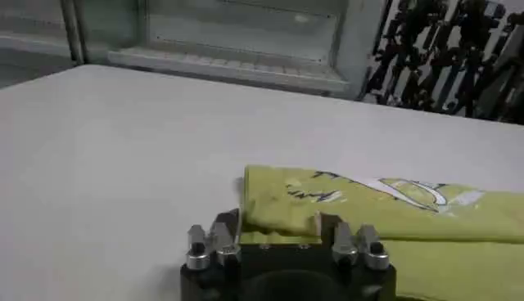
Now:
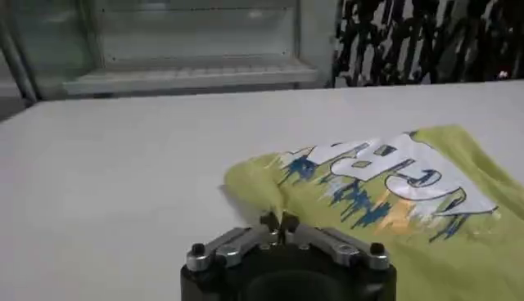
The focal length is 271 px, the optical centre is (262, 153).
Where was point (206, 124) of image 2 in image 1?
[228, 112]
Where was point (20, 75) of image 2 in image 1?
[74, 39]
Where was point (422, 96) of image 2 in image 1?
[445, 127]
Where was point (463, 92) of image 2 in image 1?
[490, 130]
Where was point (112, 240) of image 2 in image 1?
[124, 192]
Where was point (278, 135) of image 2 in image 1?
[293, 135]
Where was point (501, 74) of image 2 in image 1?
out of view
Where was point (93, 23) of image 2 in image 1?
[146, 1]
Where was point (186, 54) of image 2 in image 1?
[226, 45]
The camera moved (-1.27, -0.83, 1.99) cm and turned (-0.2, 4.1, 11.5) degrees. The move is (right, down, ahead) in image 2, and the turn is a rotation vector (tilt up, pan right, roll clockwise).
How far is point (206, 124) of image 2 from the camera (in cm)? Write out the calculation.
In image 1: (228, 112)
Lens distortion: small
Corrected for the turn = (228, 112) rotated by (0.2, -4.1, -11.5) degrees = (200, 120)
Parallax in x = 200 − 206 = -6 px, too small to triangulate
Depth by eye ≈ 42.0 cm
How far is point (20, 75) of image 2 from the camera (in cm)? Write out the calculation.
In image 1: (74, 39)
Lens distortion: small
Corrected for the turn = (74, 39) rotated by (0.2, -4.1, -11.5) degrees = (23, 75)
Parallax in x = 23 − 20 = 3 px, too small to triangulate
Depth by eye ≈ 78.6 cm
